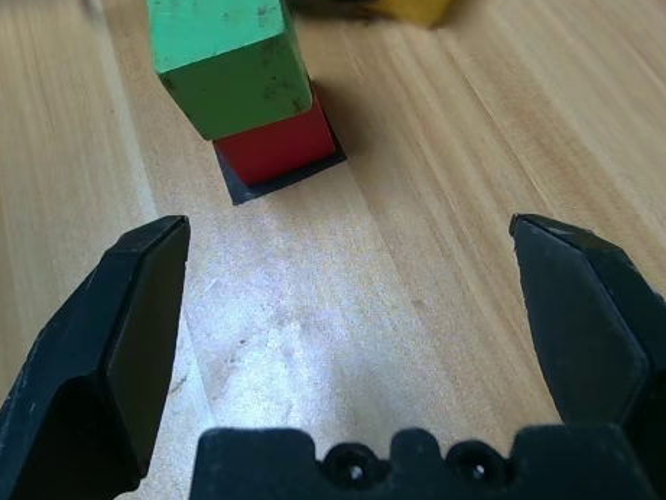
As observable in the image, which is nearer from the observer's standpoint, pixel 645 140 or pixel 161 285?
pixel 161 285

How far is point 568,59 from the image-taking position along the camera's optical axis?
0.740ft

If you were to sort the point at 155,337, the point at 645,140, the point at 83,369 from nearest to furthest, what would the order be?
the point at 83,369
the point at 155,337
the point at 645,140

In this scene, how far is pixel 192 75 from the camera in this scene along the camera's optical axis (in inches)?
6.18

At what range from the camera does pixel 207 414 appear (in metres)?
0.201

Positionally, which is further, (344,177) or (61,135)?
(61,135)

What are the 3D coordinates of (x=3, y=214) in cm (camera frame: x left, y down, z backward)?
(14.9, -1.6, -24.4)

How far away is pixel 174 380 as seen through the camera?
207 mm

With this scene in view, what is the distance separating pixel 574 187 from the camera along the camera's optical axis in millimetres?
208

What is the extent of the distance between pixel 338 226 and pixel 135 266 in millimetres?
126

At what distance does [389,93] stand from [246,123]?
0.246 ft

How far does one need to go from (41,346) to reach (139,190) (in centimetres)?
16.5

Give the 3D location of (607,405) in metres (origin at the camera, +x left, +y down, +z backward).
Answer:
(-0.042, 0.023, -0.091)

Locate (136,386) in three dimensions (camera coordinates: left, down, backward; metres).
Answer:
(0.032, 0.022, -0.091)

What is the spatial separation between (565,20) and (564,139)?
56 mm

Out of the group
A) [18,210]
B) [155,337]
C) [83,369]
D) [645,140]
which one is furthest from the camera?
[18,210]

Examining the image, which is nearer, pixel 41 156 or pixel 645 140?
pixel 645 140

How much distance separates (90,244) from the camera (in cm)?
23.2

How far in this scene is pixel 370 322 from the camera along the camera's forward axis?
0.668 ft

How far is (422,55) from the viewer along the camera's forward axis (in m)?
0.237

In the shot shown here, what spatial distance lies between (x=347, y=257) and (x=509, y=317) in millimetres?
59

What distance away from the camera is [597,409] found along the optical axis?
0.094 meters
